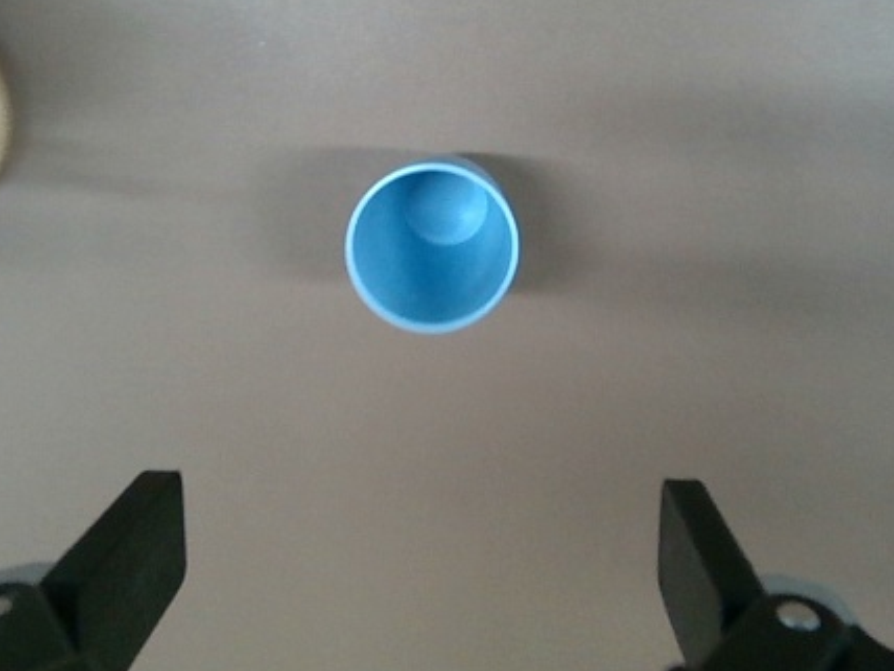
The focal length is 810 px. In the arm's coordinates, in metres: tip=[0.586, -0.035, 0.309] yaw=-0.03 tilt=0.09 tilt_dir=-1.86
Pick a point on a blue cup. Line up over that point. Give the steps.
Blue cup: at (433, 230)
Where the gripper would land: (469, 231)
Gap right in the image ≈ -0.020 m
Gap up in the image ≈ 0.000 m
Image right, in the arm's axes = (cos(yaw), sin(yaw)) = (cos(-0.03), sin(-0.03)) = (1.000, -0.030)
Image up, in the arm's axes = (-sin(yaw), cos(yaw)) = (0.030, 1.000)
Move = gap right · image right + gap up · image up = -0.020 · (1.000, -0.030) + 0.000 · (0.030, 1.000) = (-0.020, 0.001) m
Target = tip + move = (0.586, -0.035) + (-0.020, 0.001) = (0.566, -0.034) m
Distance to move = √((-0.020)² + 0.001²) = 0.02002 m
Lined up before moving (within 0.02 m)? 0.02002 ≥ 0.02, so no
